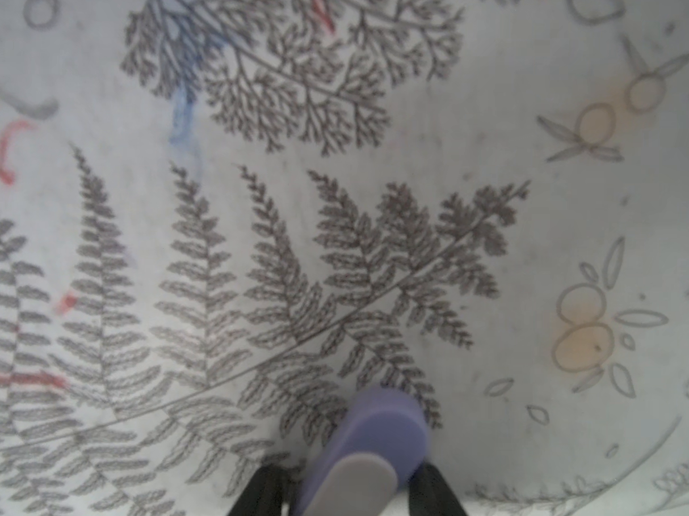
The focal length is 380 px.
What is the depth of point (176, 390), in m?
0.088
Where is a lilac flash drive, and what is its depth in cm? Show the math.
Position in the image: (374, 452)
Endpoints: (319, 456), (387, 503)
Span in the image = sqrt((387 - 319)^2 + (503 - 456)^2) = 83 px
Physical span ≈ 1.9 cm
Distance from the camera = focal length * physical span / span in the image = 380 * 1.9 / 83 = 8.7 cm
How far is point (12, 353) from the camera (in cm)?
8.5
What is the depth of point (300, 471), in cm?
9.6
